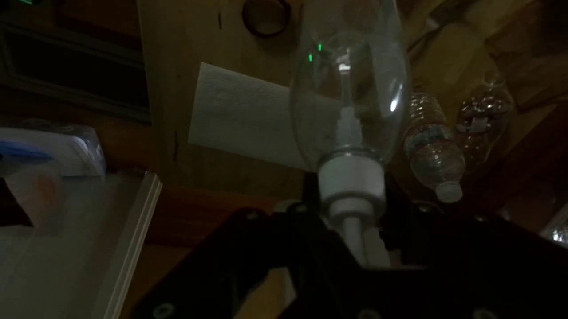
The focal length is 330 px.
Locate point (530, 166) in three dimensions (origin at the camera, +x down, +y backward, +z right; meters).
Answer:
(0.007, -0.434, 0.324)

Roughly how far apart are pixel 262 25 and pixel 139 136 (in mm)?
1564

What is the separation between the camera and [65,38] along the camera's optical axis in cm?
135.1

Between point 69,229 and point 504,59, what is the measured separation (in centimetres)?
204.5

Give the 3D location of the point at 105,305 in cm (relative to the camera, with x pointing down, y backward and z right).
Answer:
(73.7, -165.4, -91.7)

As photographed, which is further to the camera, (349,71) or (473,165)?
(473,165)

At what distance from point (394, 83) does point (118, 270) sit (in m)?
1.965

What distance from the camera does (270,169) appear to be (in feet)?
2.152

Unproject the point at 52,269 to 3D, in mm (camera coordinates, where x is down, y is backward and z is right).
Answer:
(550, -1648, -1183)

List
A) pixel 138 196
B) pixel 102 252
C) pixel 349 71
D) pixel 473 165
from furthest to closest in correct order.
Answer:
1. pixel 138 196
2. pixel 102 252
3. pixel 473 165
4. pixel 349 71

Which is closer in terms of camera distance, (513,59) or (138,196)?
(513,59)

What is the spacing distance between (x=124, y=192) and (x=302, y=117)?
210.6 cm

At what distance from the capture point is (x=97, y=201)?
1908 mm

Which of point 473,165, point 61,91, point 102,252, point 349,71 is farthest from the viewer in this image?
point 102,252

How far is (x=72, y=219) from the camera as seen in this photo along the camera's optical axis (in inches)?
70.93

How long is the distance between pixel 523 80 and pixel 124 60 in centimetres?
144.4

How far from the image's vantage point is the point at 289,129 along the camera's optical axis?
1.871 ft

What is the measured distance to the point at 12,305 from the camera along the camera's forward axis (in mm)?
1513

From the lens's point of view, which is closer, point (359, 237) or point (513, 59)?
point (359, 237)

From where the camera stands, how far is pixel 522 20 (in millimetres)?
433

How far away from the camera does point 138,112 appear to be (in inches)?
65.31

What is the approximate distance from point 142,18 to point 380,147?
1.318ft

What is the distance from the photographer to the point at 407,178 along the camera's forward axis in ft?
2.241
